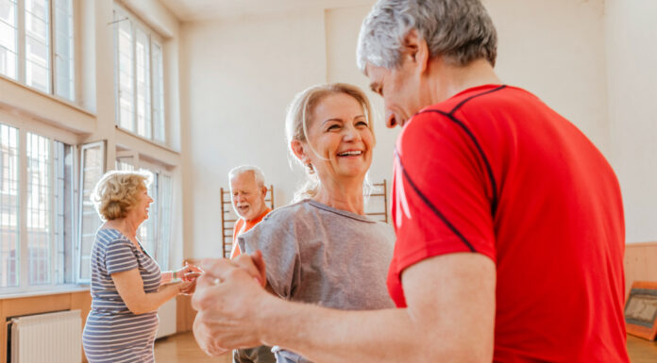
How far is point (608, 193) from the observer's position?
81 centimetres

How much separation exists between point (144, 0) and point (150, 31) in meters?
0.71

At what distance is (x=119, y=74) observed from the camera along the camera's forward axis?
25.6 feet

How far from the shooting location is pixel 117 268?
2527 mm

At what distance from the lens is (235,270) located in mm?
839

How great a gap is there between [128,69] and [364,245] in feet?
25.0

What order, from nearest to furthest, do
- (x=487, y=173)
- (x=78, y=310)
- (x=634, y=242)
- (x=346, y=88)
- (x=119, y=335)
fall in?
1. (x=487, y=173)
2. (x=346, y=88)
3. (x=119, y=335)
4. (x=78, y=310)
5. (x=634, y=242)

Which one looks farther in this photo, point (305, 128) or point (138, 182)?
point (138, 182)

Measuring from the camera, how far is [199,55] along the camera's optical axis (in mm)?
9484

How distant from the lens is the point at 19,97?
5379 millimetres

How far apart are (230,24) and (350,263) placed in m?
8.81

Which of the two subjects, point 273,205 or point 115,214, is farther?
point 273,205

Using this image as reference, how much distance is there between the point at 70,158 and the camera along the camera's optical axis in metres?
6.39

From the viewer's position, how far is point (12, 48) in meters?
5.59

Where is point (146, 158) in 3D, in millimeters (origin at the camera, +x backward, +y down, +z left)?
(-8336, -344, 2758)

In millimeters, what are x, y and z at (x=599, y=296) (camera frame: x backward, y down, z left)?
(-733, 154, -362)

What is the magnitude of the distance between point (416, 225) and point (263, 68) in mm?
8952

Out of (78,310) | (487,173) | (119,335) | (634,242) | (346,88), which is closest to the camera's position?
(487,173)

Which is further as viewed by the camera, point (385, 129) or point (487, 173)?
point (385, 129)

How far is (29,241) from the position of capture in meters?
5.69

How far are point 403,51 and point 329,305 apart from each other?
25.2 inches

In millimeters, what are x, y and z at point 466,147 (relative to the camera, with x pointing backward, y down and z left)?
(-679, -42, -171)

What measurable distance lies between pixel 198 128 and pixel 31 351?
5.12m
